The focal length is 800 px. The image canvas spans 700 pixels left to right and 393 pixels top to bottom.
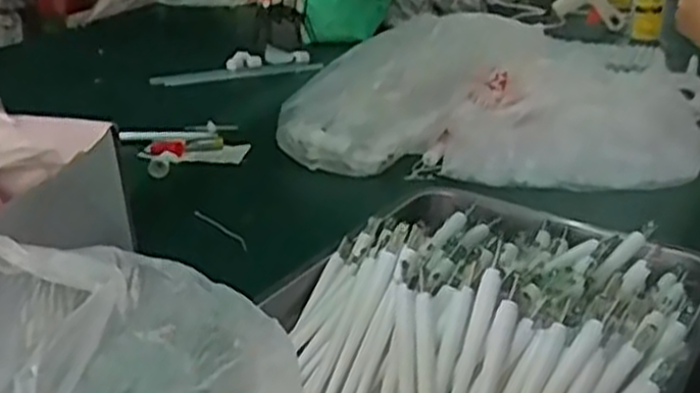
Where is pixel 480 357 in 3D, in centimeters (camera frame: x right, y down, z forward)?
(7.2, 9.0, 44.2)

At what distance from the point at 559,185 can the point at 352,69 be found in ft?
1.063

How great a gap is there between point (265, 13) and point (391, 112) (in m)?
0.712

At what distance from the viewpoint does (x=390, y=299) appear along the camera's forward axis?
46.6cm

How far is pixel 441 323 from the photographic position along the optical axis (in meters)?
0.454

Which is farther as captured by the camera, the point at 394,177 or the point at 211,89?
the point at 211,89

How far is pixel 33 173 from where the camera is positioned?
0.689m

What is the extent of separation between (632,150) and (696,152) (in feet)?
0.291

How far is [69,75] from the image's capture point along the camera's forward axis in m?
1.303

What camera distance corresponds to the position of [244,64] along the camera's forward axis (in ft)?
4.440

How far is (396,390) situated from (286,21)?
4.076 feet

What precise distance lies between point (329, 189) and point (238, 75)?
0.474 meters

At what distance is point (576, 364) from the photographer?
0.436 metres

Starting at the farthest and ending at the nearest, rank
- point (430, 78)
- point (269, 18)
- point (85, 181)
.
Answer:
point (269, 18) → point (430, 78) → point (85, 181)

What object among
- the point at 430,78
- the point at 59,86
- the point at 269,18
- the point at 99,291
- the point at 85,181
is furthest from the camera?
the point at 269,18

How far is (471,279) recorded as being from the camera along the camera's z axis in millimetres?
463

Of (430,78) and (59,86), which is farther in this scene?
(59,86)

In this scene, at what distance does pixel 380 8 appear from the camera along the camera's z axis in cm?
159.1

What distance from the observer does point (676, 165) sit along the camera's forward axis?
899 millimetres

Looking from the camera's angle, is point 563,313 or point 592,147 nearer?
point 563,313

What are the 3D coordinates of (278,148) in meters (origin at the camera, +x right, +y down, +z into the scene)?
(-0.084, -0.056, 0.935)

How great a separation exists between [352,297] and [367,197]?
409 millimetres

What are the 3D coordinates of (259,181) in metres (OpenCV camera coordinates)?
(-0.105, -0.018, 0.933)
